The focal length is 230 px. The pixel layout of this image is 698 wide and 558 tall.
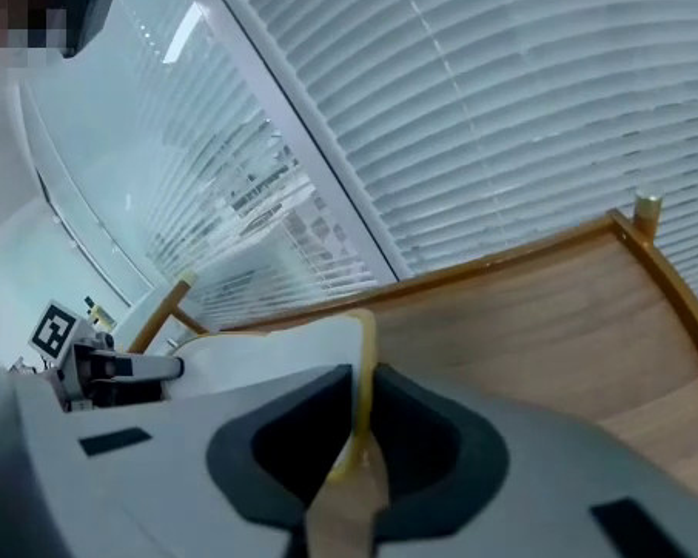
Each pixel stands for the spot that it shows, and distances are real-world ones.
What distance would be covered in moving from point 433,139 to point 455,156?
3.2 centimetres

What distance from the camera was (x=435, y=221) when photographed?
0.291m

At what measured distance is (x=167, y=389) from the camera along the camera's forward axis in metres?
0.218

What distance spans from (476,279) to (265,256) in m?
0.424

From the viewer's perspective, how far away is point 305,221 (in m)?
0.386

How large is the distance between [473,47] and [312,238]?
0.358 metres

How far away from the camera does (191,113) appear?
296mm

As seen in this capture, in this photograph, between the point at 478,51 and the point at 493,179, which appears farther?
the point at 493,179

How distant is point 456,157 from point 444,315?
0.175m

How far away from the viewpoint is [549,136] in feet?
0.547

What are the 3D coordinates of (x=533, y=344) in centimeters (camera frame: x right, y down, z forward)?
(13.5, 5.2, 14.2)

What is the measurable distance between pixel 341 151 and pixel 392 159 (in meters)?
0.065

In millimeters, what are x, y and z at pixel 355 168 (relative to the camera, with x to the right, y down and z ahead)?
(7, -139, 273)

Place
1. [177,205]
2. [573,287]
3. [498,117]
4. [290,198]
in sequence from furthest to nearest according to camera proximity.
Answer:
[177,205], [290,198], [498,117], [573,287]

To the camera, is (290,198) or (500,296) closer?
(500,296)

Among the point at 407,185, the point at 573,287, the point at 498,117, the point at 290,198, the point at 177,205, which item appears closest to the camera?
the point at 573,287

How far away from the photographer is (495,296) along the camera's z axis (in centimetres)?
18.4

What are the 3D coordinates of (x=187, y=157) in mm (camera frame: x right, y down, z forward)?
(-318, -224, 366)

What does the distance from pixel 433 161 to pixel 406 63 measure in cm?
11.1

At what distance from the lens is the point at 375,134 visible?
23.7cm

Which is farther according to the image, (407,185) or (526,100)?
(407,185)

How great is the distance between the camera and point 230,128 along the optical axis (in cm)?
30.0

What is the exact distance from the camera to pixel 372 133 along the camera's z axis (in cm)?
23.7
